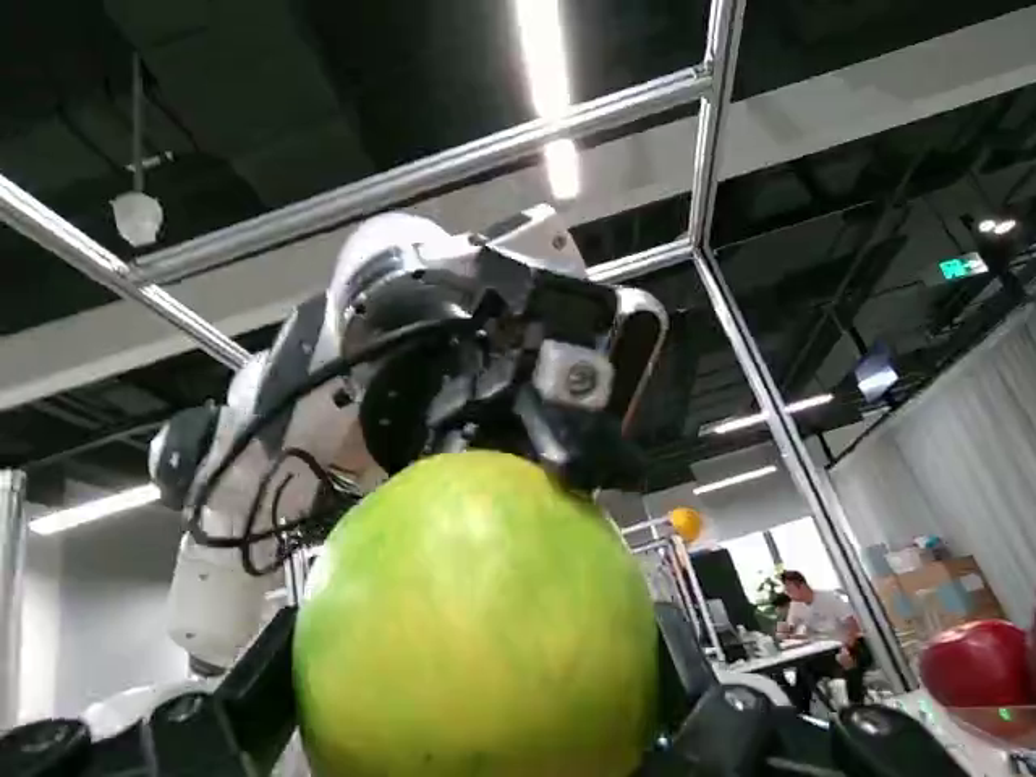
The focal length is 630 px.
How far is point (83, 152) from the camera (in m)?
2.496
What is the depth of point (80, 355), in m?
2.970
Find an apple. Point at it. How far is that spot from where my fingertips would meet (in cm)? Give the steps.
Where the fingertips would meet: at (485, 610), depth ≈ 15.6 cm
Apple: at (976, 662), depth ≈ 43.4 cm
Ahead = object depth − fingertip depth = 43.4 − 15.6 = 27.8 cm
Right of the fingertips ≈ 32.7 cm
Down from the fingertips ≈ 13.5 cm
Straight-line distance = √(ahead² + right² + down²) = √(27.8² + 32.7² + 13.5²) = 45.0 cm
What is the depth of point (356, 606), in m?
0.113
